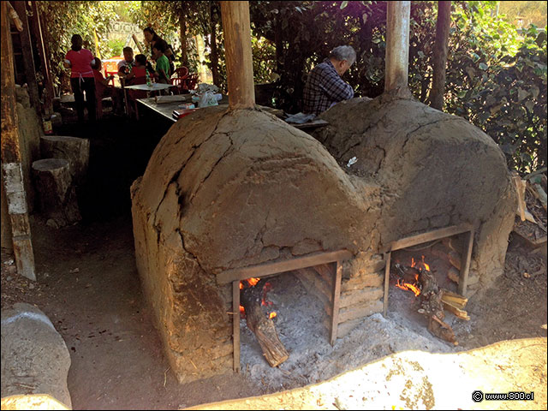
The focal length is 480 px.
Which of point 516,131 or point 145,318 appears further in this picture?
point 516,131

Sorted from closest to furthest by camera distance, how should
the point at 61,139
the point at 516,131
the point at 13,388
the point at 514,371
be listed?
1. the point at 13,388
2. the point at 514,371
3. the point at 516,131
4. the point at 61,139

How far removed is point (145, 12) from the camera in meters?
11.7

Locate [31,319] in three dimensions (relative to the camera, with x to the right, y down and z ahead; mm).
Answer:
(-1923, 906, 3771)

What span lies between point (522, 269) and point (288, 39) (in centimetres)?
497

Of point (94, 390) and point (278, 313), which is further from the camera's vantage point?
point (278, 313)

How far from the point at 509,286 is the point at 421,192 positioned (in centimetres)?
159

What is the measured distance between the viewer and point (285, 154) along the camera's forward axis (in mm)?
3332

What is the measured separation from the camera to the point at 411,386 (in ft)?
11.1

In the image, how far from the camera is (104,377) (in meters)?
3.61

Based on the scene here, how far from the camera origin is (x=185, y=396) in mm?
3420

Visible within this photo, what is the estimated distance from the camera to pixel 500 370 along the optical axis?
3.71 metres

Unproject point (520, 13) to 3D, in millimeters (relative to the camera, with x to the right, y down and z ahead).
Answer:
(2333, -1822, 4512)

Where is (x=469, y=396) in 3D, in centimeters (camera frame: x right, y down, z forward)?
(137, 134, 334)

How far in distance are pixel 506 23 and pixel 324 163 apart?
12.4 ft

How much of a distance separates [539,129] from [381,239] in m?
2.62

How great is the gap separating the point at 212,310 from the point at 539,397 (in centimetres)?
246

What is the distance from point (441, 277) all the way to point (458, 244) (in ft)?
1.38

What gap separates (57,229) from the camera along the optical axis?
241 inches

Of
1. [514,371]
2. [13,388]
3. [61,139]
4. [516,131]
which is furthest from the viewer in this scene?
[61,139]

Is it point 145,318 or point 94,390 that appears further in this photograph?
point 145,318

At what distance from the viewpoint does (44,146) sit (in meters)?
6.80

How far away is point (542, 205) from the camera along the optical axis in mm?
5000
